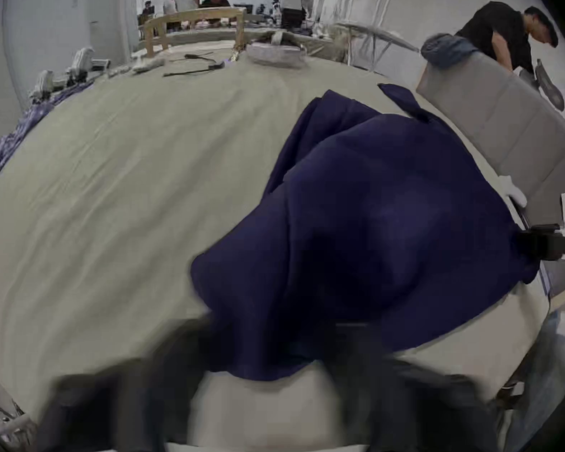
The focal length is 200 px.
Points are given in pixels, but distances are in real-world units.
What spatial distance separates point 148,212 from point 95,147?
0.190 meters

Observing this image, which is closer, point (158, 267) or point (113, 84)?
point (158, 267)

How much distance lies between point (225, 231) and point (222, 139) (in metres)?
0.134

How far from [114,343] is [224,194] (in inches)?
6.23

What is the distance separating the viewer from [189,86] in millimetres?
335

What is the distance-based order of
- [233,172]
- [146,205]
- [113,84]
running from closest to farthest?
[146,205] → [233,172] → [113,84]

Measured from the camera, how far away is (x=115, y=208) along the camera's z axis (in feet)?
0.511

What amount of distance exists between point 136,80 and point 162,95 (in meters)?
0.233

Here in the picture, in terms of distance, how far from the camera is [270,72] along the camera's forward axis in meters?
0.434

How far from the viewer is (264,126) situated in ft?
0.855

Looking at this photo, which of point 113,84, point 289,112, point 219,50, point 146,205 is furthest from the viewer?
point 219,50

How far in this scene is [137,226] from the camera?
0.495ft

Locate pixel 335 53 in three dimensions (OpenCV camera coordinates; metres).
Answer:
(0.526, -1.594, 1.413)

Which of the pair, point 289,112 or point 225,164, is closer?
point 225,164

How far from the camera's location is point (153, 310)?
0.118m

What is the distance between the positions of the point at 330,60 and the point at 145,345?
7.229ft

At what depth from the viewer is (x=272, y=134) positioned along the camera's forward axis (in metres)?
0.252

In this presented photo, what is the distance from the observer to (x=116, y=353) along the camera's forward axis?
0.093 meters

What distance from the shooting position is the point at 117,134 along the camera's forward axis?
0.221 m

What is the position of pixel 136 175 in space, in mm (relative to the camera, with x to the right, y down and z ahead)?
(-159, -57, 182)

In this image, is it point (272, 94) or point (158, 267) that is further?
point (272, 94)

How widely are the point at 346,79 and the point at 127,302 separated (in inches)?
28.74

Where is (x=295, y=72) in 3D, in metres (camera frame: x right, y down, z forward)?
(0.042, -0.424, 0.462)
